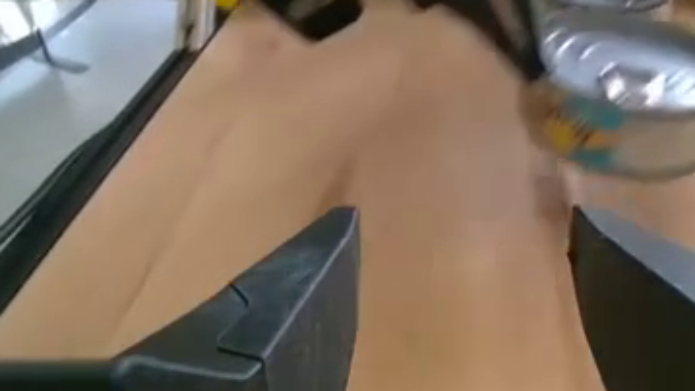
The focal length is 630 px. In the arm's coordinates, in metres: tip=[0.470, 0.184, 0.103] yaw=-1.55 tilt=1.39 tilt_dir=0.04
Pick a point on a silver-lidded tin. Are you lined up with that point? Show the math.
Silver-lidded tin: at (641, 86)
Where the gripper would land if lowered straight down: below the picture
Error right in the picture: about 0.072 m
Error up in the picture: about 0.126 m
Picture right, in the arm's axes = (cos(yaw), sin(yaw)) = (cos(-1.55), sin(-1.55)) = (0.021, -1.000)
Picture up, in the arm's axes = (-sin(yaw), cos(yaw)) = (1.000, 0.021)
Move = error right * picture right + error up * picture up = 0.072 * (0.021, -1.000) + 0.126 * (1.000, 0.021) = (0.128, -0.069) m
Target = tip + move = (0.470, 0.184) + (0.128, -0.069) = (0.598, 0.115) m
Length of the move = sqrt(0.128^2 + (-0.069)^2) = 0.145 m
Lined up (within 0.02 m)? 0.145 >= 0.02, so no
